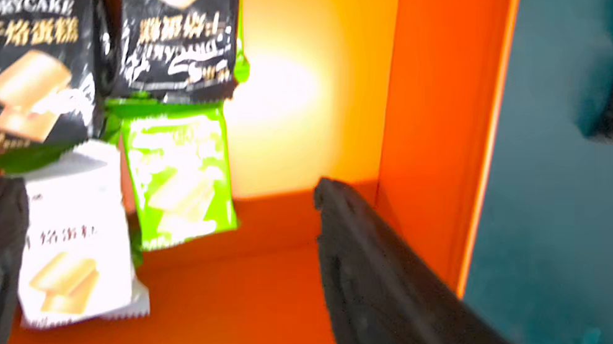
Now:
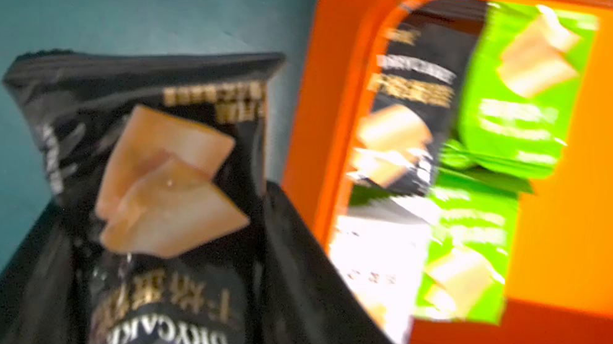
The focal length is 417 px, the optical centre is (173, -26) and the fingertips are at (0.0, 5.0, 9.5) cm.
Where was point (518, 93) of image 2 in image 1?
[173, 5]
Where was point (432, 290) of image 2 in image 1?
[162, 220]
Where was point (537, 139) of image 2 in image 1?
[207, 48]
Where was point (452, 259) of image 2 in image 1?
[174, 183]
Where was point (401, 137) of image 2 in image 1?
[43, 85]
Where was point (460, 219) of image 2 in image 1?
[170, 141]
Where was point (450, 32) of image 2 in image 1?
out of view
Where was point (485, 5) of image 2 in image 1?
out of view
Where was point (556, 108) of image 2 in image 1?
[220, 10]
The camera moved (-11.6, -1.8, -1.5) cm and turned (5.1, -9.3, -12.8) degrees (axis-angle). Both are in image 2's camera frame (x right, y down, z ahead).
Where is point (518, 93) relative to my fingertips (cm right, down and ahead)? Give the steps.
Match in image 1: (173, 5)
Lens distortion: small
Corrected for the turn = (173, 5) rotated by (-5.1, 9.3, 12.8) degrees = (230, 50)
Shift in x = 230 - 518 = -288 px
Pixels from centre = 230 - 173 = 57 px
Depth = (focal length * move right - pixels from centre * move ahead) / shift = (417 * (-11.6) - 57 * (-1.5)) / (-288) = (-4837.2 - (-85.5)) / (-288) = -4751.7 / (-288) = 16.5 cm
Right of the camera ≈ 13.7 cm
Down from the camera ≈ 4.5 cm
Offset = (right, down, depth) - fingertips = (13.7, 4.5, 16.5) - (0.0, 5.0, 9.5) = (13.7, -0.5, 7.0) cm
Would closing now pinch that exact spot? no
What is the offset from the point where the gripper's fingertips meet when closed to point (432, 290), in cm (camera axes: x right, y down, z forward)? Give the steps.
Match in image 1: (162, 220)
Lens distortion: small
Corrected for the turn = (162, 220) rotated by (-5.1, 9.3, 12.8) degrees = (169, 271)
Shift in x = 169 - 432 = -263 px
Pixels from centre = 169 - 173 = -4 px
Depth = (focal length * move right - pixels from centre * move ahead) / shift = (417 * (-11.6) - (-4) * (-1.5)) / (-263) = (-4837.2 - 6) / (-263) = -4843.2 / (-263) = 18.4 cm
Right of the camera ≈ 11.5 cm
Down from the camera ≈ 13.2 cm
Offset = (right, down, depth) - fingertips = (11.5, 13.2, 18.4) - (0.0, 5.0, 9.5) = (11.5, 8.2, 8.9) cm
Would closing now pinch that exact spot? no
